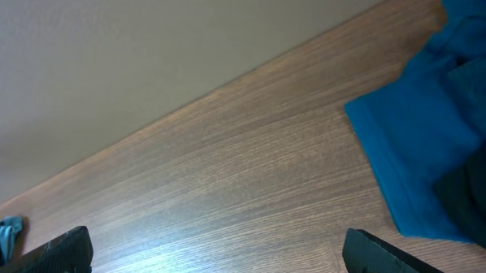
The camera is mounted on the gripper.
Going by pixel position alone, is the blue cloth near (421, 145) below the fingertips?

no

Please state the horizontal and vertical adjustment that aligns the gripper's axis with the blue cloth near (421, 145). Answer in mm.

right: 206 mm; down: 44 mm

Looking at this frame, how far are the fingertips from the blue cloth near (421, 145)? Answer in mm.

approx. 276 mm

